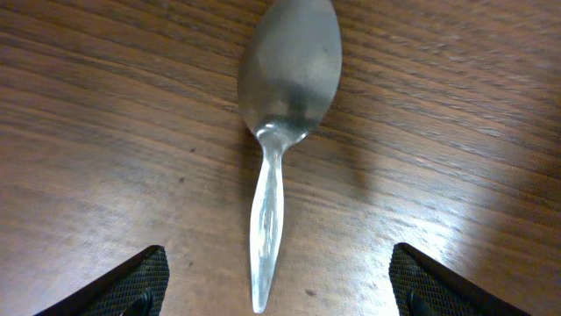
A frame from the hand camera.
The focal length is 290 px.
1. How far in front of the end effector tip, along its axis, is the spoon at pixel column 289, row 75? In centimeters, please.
Around 0.8 centimeters.
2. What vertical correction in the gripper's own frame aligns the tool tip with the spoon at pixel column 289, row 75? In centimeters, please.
5.8 centimeters up.
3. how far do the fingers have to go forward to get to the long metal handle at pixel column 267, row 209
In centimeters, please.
Around 1.2 centimeters.
